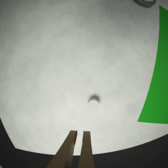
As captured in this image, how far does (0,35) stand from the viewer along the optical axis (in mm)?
232

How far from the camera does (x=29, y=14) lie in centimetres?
21.6

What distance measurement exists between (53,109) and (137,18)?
0.341 m

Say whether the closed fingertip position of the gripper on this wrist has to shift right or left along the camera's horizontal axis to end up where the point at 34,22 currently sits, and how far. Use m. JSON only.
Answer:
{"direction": "left", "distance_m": 0.143}

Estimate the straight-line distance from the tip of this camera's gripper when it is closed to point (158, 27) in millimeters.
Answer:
326

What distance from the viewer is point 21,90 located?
0.253 meters

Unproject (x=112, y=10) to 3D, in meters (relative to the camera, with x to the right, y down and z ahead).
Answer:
(0.072, -0.193, 0.200)

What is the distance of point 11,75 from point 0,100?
12.5cm

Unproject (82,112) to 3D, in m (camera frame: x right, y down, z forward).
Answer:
(-0.004, 0.074, 0.247)

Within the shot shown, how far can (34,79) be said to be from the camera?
0.800 feet

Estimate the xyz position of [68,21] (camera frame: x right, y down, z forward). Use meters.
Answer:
(-0.043, -0.159, 0.214)

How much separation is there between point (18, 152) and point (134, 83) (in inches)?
104.29

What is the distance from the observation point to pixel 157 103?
228 mm

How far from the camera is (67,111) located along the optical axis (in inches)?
9.85

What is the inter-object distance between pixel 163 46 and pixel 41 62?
1.121ft

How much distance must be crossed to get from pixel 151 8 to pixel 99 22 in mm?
185

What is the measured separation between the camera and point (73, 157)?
4.509ft

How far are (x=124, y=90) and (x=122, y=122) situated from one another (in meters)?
0.092

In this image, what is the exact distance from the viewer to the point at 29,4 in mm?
210

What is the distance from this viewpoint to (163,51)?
0.204 metres
